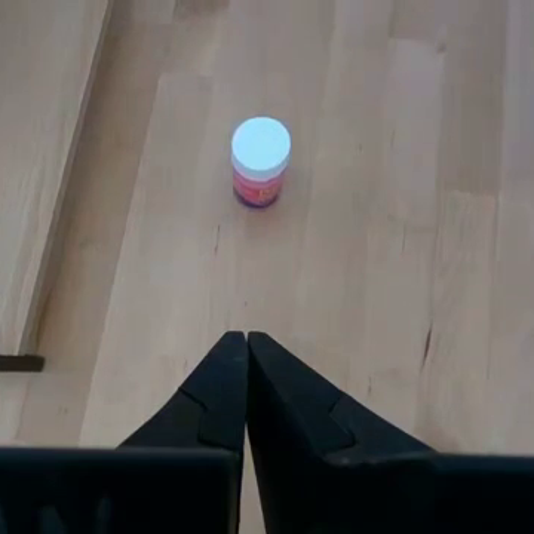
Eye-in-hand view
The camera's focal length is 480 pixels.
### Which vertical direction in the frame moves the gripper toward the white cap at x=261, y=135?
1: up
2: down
1: up

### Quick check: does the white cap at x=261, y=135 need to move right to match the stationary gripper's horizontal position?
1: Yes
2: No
2: No

